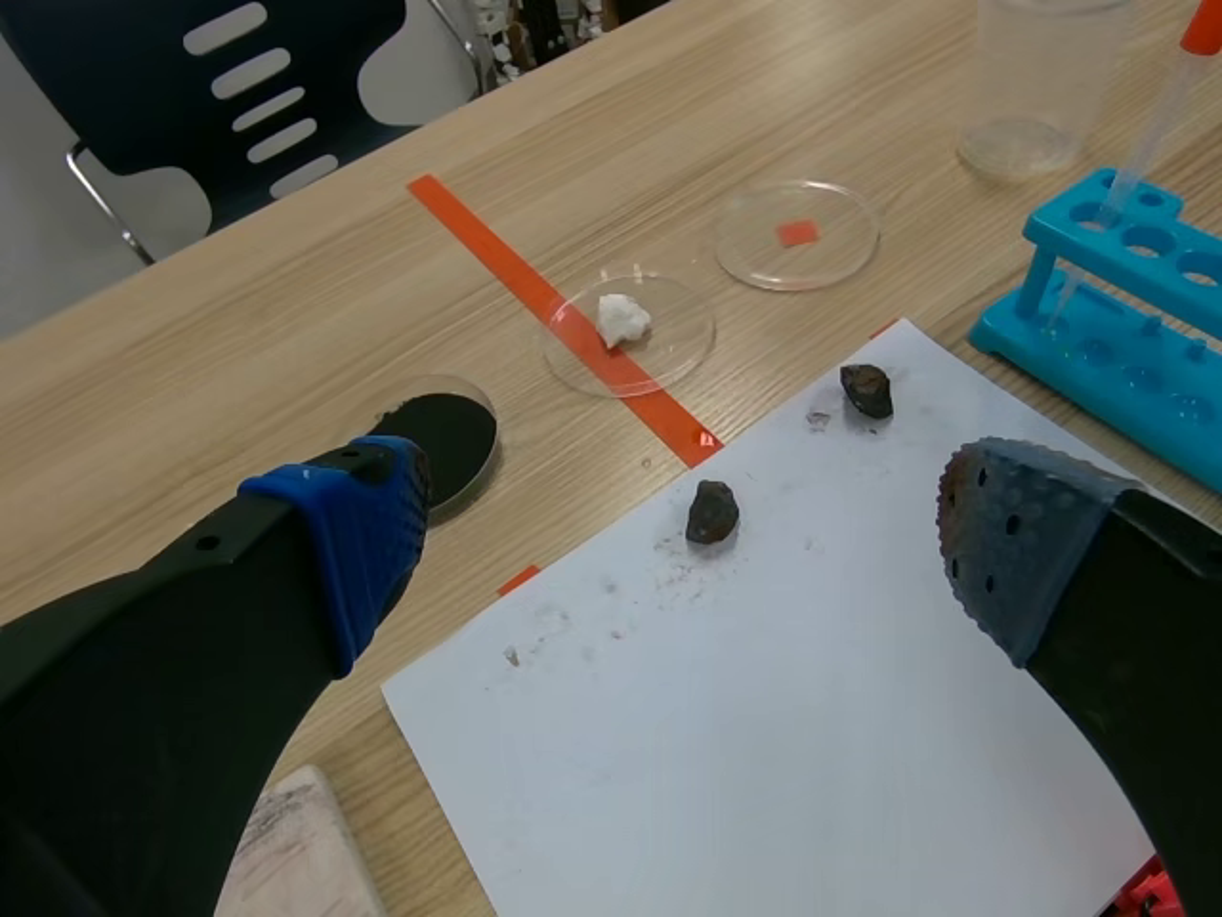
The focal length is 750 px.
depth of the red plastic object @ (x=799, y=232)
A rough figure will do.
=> About 422 mm
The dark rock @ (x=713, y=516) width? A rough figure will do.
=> About 19 mm
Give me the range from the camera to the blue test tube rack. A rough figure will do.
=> About 309 mm
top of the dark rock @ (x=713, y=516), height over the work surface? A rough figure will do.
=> About 17 mm
